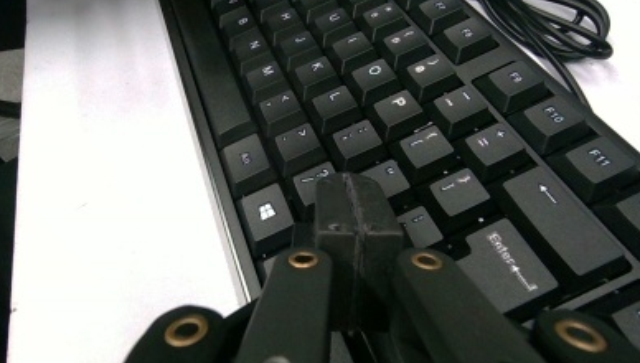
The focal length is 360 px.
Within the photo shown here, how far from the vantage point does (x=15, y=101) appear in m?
1.193

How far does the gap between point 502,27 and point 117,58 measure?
202 mm

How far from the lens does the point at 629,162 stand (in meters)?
0.106

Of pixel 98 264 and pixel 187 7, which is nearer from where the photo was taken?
pixel 98 264

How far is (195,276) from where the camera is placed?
0.426ft

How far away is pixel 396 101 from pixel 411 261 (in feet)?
0.255

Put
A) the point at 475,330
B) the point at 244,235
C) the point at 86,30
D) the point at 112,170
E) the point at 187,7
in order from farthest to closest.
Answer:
the point at 86,30
the point at 187,7
the point at 112,170
the point at 244,235
the point at 475,330

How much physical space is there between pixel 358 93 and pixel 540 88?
2.47 inches

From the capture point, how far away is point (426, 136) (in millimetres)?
122

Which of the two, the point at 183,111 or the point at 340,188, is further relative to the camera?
the point at 183,111

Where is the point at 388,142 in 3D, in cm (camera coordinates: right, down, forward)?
(2.4, -1.4, 12.9)

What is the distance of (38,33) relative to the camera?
223mm

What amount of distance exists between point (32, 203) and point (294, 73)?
5.24 inches

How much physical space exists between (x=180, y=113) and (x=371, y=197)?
12.2 cm

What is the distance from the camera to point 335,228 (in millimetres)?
74

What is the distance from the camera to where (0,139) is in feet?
3.629

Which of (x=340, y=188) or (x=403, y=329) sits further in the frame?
(x=340, y=188)

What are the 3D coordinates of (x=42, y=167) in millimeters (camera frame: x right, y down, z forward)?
(-135, -7, 168)

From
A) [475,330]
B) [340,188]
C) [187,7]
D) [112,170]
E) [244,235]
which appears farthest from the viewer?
[187,7]

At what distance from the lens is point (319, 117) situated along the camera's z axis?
5.33 inches

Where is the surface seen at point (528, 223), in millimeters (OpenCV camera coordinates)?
(60, 12, 104)

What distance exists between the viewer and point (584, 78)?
149mm

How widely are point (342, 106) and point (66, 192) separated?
0.130 meters
